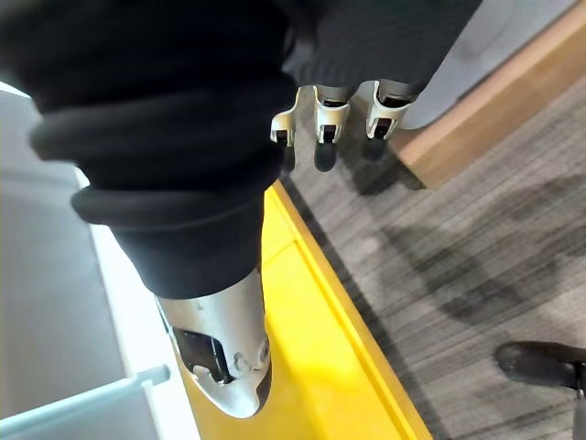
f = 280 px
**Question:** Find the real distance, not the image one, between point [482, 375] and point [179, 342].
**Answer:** 64.1 centimetres.

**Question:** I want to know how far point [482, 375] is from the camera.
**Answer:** 51.6 centimetres.

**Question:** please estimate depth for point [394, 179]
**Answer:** 63.2 centimetres.

